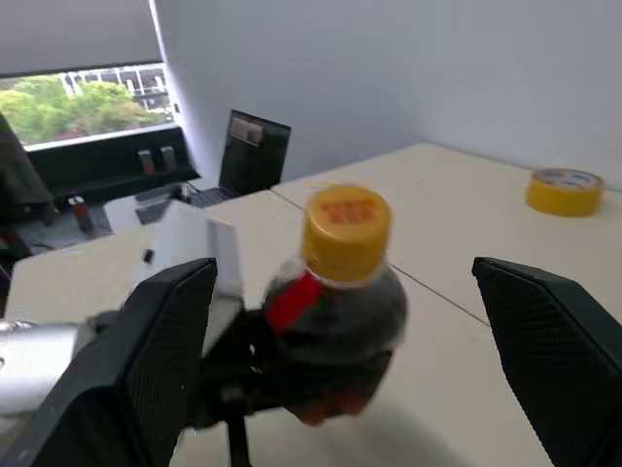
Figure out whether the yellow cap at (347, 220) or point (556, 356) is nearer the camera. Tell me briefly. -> Going with point (556, 356).
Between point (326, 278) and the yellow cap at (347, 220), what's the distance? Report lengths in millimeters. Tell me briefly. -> roughly 21mm
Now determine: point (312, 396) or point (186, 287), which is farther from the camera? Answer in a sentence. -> My answer is point (312, 396).
